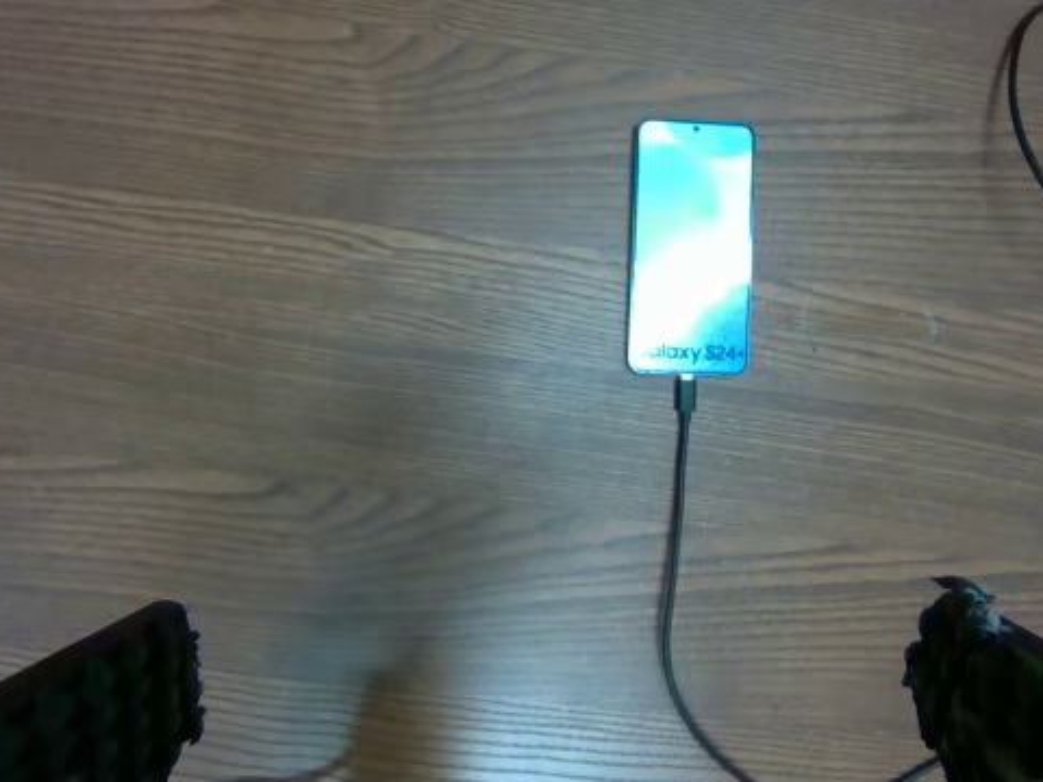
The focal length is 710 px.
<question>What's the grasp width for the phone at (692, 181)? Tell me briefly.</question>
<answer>A gripper closing on the phone at (692, 181) needs an opening of about 76 mm.</answer>
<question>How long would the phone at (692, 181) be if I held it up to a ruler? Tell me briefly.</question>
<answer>Measured end to end, the phone at (692, 181) is approximately 155 mm.</answer>
